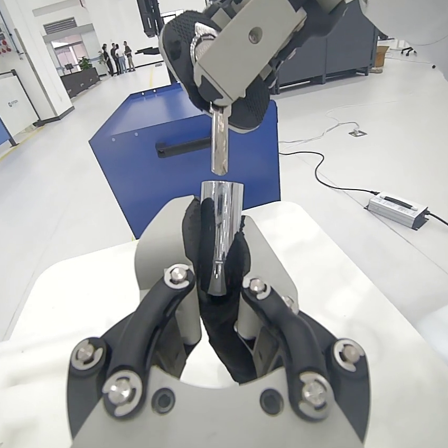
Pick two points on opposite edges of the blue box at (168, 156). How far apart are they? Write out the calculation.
True span ≈ 40.2 cm
Edge pixels: (104, 174), (277, 128)
Apparent span = √((277 − 104)² + (174 − 128)²) = 179 px
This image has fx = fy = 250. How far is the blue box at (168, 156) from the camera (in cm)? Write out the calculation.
Distance from the camera = focal length × true span ÷ apparent span = 250 × 40.2 ÷ 179 = 56.1 cm
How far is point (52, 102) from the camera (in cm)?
505.1
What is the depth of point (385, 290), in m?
1.042
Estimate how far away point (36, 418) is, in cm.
27.7
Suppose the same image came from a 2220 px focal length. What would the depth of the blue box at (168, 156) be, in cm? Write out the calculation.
Distance from the camera = focal length × true span ÷ apparent span = 2220 × 40.2 ÷ 179 = 498.6 cm
